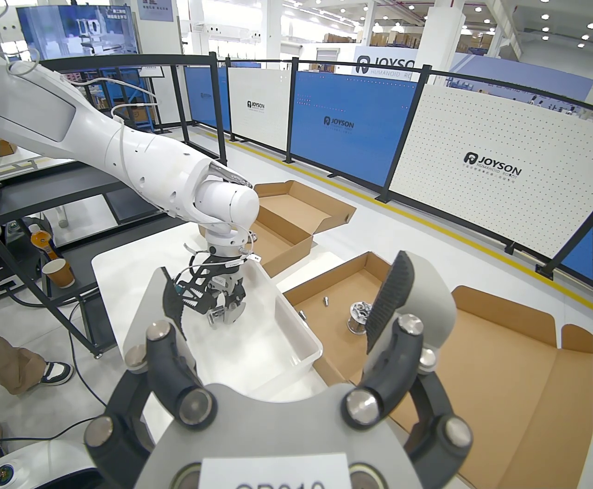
[request] How far off is point (263, 40) from whoever took this picture? Use meters.
[reply] About 3.46m.
[request] depth from camera for point (414, 110)
Use meters.
[reply] About 1.69m.
[request] Is point (336, 342) more distant from the camera than 0.8m? (Y/N)
[reply] N.
[request] I'd like to know the distance between point (67, 22) and point (414, 110). Use meters.
[reply] About 3.92m.
[request] From where this photo was taken, how far away is point (478, 366)? Use meters.
[reply] About 0.35m.
[request] For this photo, is point (191, 34) or point (67, 22) closer to the camera?
[reply] Point (67, 22).
[request] What depth does the camera see point (243, 109) at? Use meters.
[reply] About 2.98m.
